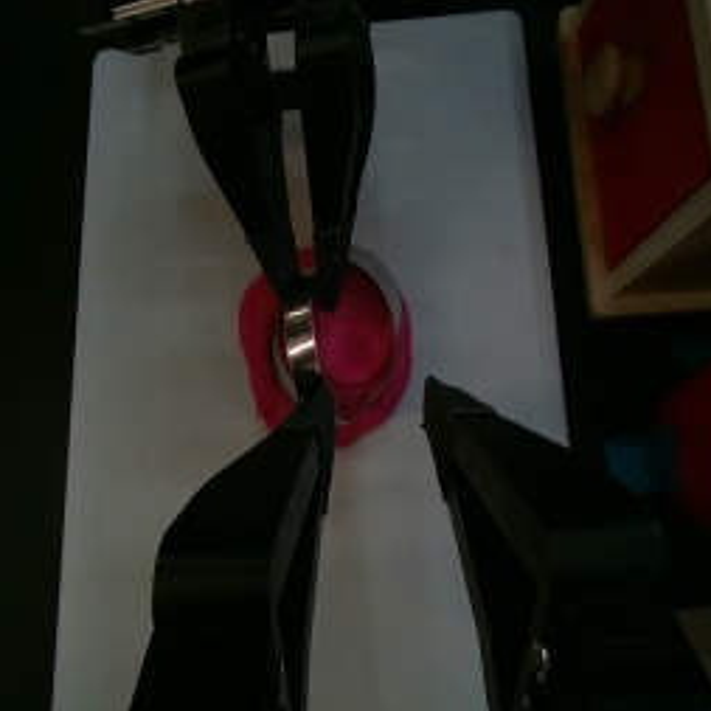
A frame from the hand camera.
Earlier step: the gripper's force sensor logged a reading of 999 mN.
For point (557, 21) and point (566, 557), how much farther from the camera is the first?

approx. 7.6 inches

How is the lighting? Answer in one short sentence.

The image is dim and underexposed.

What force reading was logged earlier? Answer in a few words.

999 mN

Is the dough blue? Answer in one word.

No

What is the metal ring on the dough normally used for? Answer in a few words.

Cutting shapes from dough

